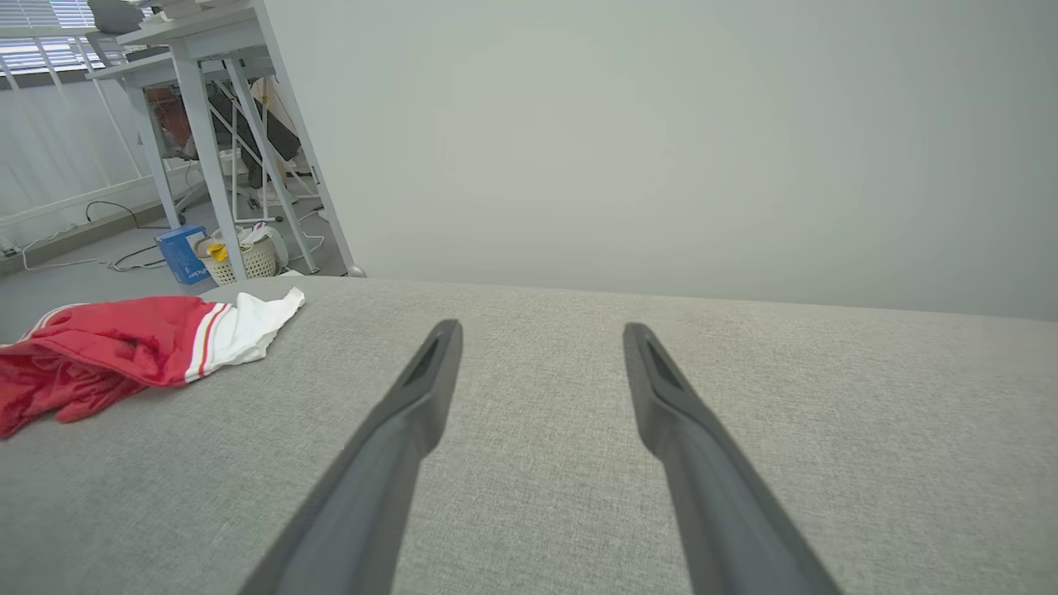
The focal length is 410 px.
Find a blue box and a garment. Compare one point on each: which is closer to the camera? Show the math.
Blue box: at (178, 240), depth ≈ 135.0 cm
Garment: at (104, 349), depth ≈ 30.7 cm
Depths: 30.7 < 135.0
Closer to the camera: garment
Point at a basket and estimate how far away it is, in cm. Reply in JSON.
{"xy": [259, 254], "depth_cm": 129.7}
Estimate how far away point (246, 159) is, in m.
2.054
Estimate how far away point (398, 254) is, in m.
0.752
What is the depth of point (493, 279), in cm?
69.1
